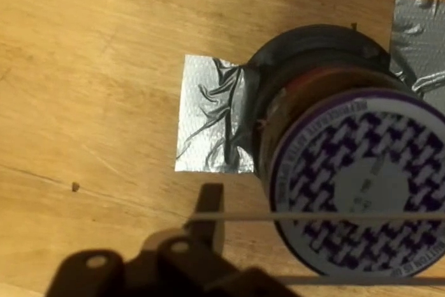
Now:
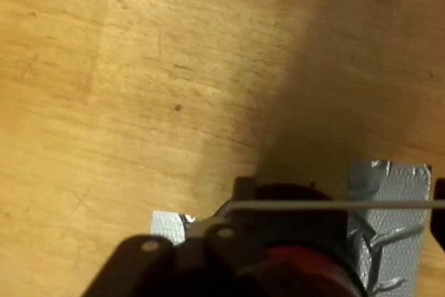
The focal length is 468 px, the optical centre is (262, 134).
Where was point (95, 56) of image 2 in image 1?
out of view
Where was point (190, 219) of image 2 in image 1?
[225, 64]
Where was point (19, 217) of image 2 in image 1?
[43, 61]
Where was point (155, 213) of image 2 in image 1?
[187, 56]
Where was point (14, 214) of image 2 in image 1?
[38, 58]
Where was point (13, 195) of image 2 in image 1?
[36, 36]
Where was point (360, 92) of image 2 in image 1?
out of view
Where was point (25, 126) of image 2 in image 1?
out of view
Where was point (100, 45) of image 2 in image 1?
out of view
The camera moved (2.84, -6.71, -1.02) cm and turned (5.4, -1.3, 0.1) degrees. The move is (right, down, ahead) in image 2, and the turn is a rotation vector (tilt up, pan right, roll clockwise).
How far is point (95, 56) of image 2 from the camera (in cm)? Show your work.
Match in image 1: out of view, so can't triangulate
Depth: about 27.2 cm
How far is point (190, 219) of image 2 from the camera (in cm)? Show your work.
Match in image 1: (225, 64)
Lens distortion: small
With the camera's turn undone = (225, 64) rotated by (-5.4, 1.3, -0.1) degrees = (236, 109)
Disparity in y = 109 - 219 = -110 px
Pixels from centre = 109 - 134 = -25 px
Depth = (focal length * move down - pixels from centre * move ahead) / disparity = (468 * (-6.71) - (-25) * (-1.02)) / (-110) = (-3140.28 - 25.5) / (-110) = -3165.78 / (-110) = 28.8 cm
